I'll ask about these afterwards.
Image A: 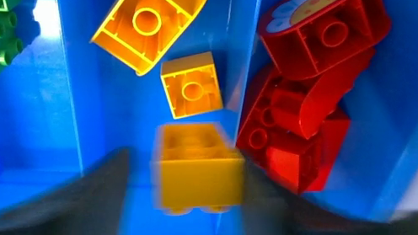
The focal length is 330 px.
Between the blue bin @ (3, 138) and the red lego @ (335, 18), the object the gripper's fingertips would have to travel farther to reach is the blue bin.
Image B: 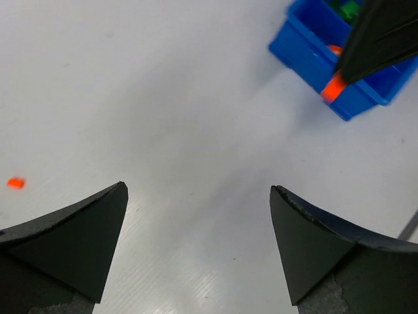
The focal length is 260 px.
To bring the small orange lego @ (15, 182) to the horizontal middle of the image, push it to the right.
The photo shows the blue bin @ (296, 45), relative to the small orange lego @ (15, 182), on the right.
